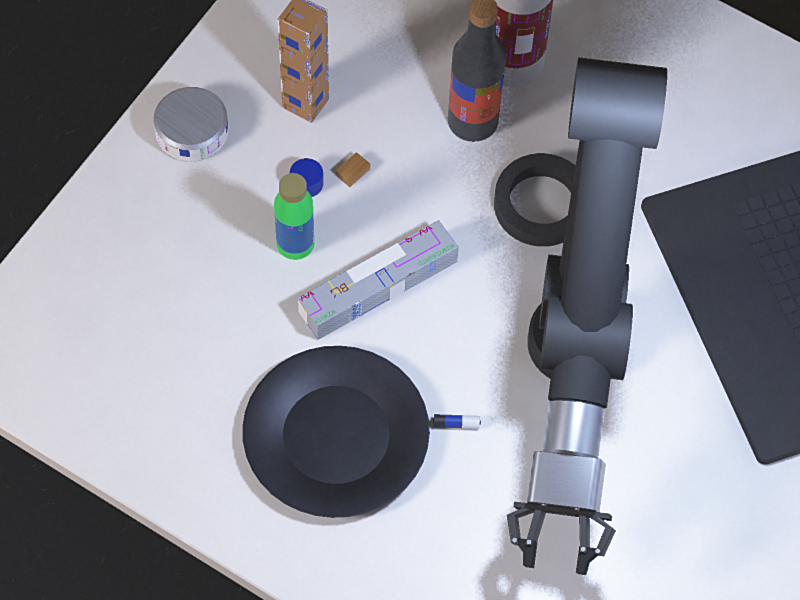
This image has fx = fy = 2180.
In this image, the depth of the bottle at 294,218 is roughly 2.38 m.
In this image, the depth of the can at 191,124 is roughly 2.50 m.
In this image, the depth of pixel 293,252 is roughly 2.45 m.
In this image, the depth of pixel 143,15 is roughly 3.72 m.
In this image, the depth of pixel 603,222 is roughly 2.15 m.
